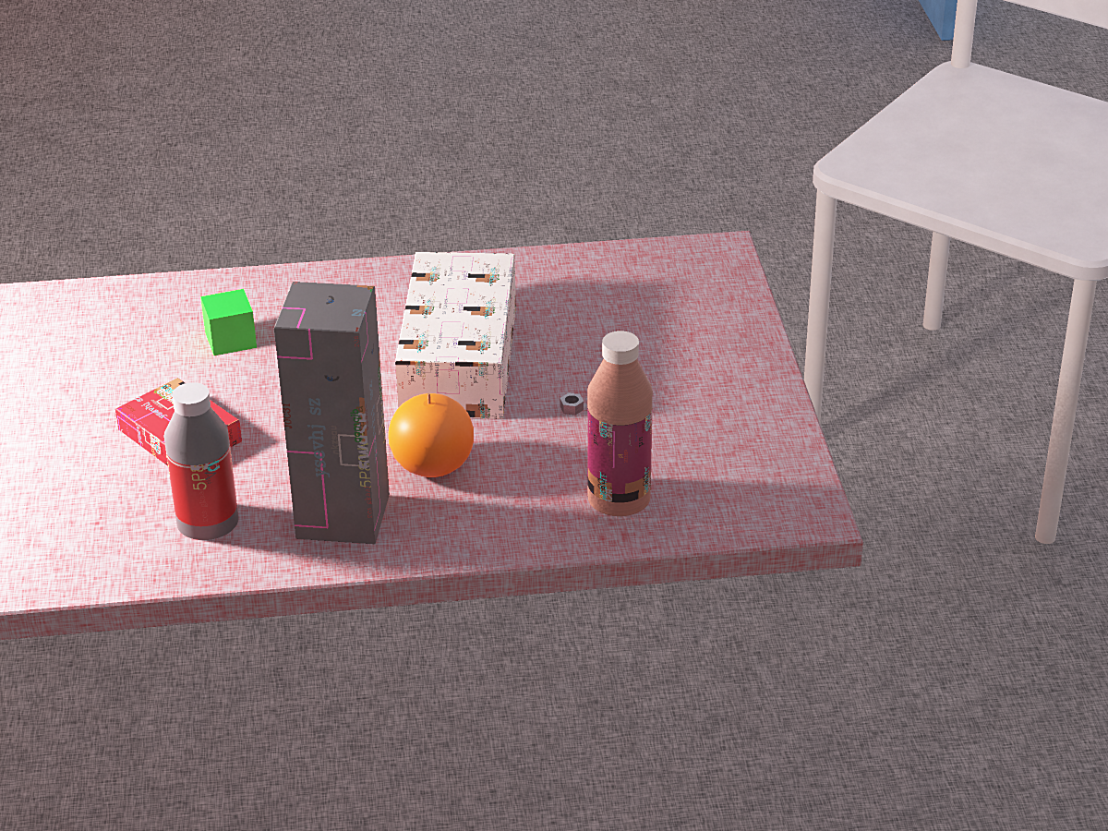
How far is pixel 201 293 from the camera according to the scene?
217.6 cm

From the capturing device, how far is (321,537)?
1.860 meters

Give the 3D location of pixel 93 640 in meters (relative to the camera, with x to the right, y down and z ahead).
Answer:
(-0.609, 0.297, 2.907)

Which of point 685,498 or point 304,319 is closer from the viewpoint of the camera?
point 304,319

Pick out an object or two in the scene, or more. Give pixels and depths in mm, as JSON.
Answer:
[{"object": "box", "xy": [459, 331], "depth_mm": 2004}]

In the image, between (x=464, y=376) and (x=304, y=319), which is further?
(x=464, y=376)

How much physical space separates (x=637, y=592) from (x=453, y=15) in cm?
179.3

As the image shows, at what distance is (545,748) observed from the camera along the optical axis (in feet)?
8.977

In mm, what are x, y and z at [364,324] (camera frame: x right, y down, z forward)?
(-151, -72, 1748)

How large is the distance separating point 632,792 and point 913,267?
128.3 centimetres

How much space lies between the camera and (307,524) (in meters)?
1.853

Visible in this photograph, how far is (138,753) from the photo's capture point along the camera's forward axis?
2.736 metres

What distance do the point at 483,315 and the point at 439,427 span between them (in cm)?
17.4

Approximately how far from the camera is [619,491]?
6.131ft

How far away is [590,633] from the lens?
290.7cm

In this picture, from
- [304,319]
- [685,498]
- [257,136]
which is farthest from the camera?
[257,136]

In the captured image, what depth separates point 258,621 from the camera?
2.933 meters

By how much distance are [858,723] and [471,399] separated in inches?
38.90
